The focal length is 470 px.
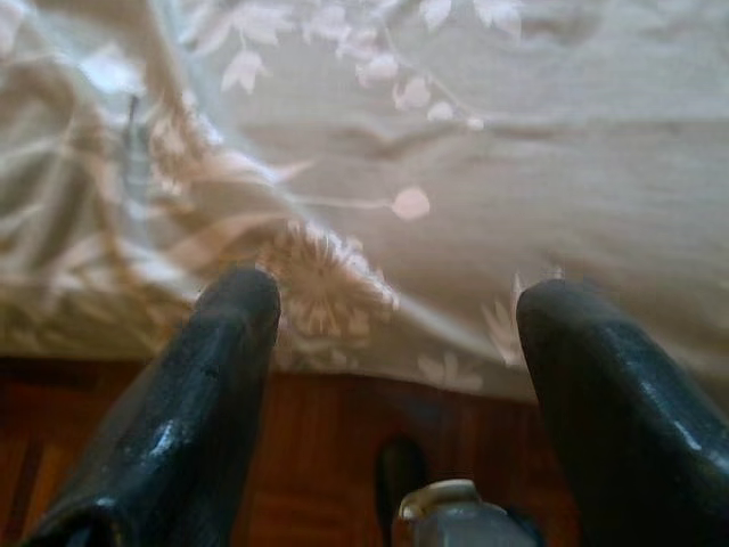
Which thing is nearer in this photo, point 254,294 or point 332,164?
point 254,294

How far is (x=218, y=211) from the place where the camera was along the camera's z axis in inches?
10.21

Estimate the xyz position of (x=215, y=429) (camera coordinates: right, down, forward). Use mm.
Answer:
(-20, 21, 61)

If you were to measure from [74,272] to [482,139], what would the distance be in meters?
0.250

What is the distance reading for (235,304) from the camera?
0.263 ft

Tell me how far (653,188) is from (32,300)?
0.369 m

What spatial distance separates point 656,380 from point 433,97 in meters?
0.245

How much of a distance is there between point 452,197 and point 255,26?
0.534 feet

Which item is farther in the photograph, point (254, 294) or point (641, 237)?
point (641, 237)

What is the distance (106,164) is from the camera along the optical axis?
261 millimetres

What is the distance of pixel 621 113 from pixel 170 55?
0.899 feet

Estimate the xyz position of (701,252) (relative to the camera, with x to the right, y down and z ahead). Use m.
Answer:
(0.190, -0.012, 0.256)

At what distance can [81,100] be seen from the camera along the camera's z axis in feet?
0.869

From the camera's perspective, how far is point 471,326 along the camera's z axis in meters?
0.268

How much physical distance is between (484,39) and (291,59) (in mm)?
121

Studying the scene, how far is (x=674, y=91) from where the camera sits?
0.274 metres

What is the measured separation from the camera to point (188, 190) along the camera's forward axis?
26.1cm

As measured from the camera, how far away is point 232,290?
89 millimetres

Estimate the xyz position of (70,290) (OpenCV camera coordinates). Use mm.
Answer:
(-173, 10, 268)

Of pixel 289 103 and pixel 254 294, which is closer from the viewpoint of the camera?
pixel 254 294

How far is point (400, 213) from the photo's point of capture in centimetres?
26.1
